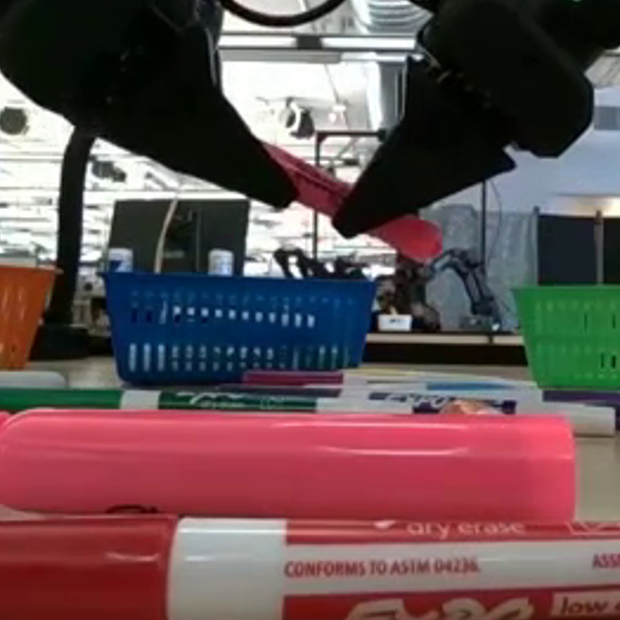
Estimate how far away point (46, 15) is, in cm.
23.2
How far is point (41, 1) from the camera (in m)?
0.231
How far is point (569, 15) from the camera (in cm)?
31.2
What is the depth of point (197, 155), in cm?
30.8
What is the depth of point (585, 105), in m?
0.253
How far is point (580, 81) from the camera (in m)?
0.252
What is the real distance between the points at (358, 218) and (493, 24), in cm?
10.8
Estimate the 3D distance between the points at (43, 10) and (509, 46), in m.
0.143
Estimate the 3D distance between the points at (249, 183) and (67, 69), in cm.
9.7
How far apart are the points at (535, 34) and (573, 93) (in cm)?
2.3
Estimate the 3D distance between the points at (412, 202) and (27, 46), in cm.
15.1
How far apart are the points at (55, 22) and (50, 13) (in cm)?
0.3
